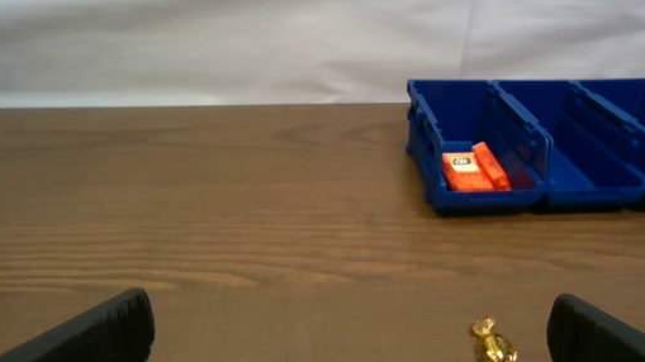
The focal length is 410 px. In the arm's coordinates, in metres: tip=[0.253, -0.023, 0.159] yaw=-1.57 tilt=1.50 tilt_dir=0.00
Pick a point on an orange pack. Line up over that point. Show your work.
Orange pack: at (474, 168)
Spot straight below the gripper: below the picture
Error right in the picture ≈ 0.114 m
Error up in the picture ≈ 0.286 m
Picture right, in the arm's axes = (cos(yaw), sin(yaw)) = (cos(-1.57), sin(-1.57)) = (0.001, -1.000)
Picture up, in the arm's axes = (-sin(yaw), cos(yaw)) = (1.000, 0.001)
Move = error right × picture right + error up × picture up = 0.114 × (0.001, -1.000) + 0.286 × (1.000, 0.001) = (0.286, -0.114) m
Goal = tip + move = (0.253, -0.023) + (0.286, -0.114) = (0.539, -0.137) m
Distance to move = √(0.286² + (-0.114)²) = 0.308 m
Lined up before the move (within 0.02 m)? 0.308 ≥ 0.02, so no
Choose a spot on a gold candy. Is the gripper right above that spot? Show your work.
Gold candy: at (493, 353)
Spot straight below the gripper: below the picture
Error right in the picture ≈ 0.093 m
Error up in the picture ≈ 0.103 m
Picture right, in the arm's axes = (cos(yaw), sin(yaw)) = (cos(-1.57), sin(-1.57)) = (0.001, -1.000)
Picture up, in the arm's axes = (-sin(yaw), cos(yaw)) = (1.000, 0.001)
Move = error right × picture right + error up × picture up = 0.093 × (0.001, -1.000) + 0.103 × (1.000, 0.001) = (0.103, -0.093) m
Goal = tip + move = (0.253, -0.023) + (0.103, -0.093) = (0.356, -0.116) m
Distance to move = √(0.103² + (-0.093)²) = 0.139 m
Lined up (within 0.02 m)? 0.139 ≥ 0.02, so no
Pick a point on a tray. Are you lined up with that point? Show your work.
Tray: at (579, 193)
Spot straight below the gripper: below the picture
Error right in the picture ≈ 0.204 m
Error up in the picture ≈ 0.257 m
Picture right, in the arm's axes = (cos(yaw), sin(yaw)) = (cos(-1.57), sin(-1.57)) = (0.001, -1.000)
Picture up, in the arm's axes = (-sin(yaw), cos(yaw)) = (1.000, 0.001)
Move = error right × picture right + error up × picture up = 0.204 × (0.001, -1.000) + 0.257 × (1.000, 0.001) = (0.257, -0.204) m
Goal = tip + move = (0.253, -0.023) + (0.257, -0.204) = (0.510, -0.227) m
Distance to move = √(0.257² + (-0.204)²) = 0.328 m
Lined up (within 0.02 m)? 0.328 ≥ 0.02, so no
